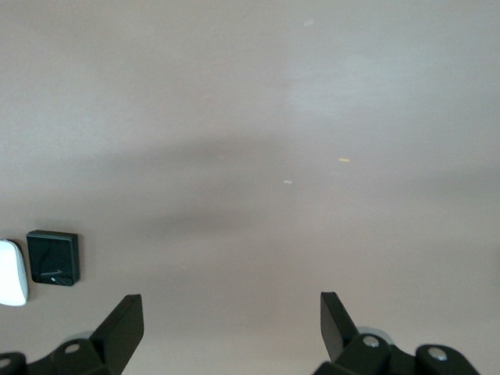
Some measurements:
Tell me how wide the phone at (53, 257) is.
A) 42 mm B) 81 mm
B
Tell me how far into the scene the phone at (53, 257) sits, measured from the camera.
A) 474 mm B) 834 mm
A
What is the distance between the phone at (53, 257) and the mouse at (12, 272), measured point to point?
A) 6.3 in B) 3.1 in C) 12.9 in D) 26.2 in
B
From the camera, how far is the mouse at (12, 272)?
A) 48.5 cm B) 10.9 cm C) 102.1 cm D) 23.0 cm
A
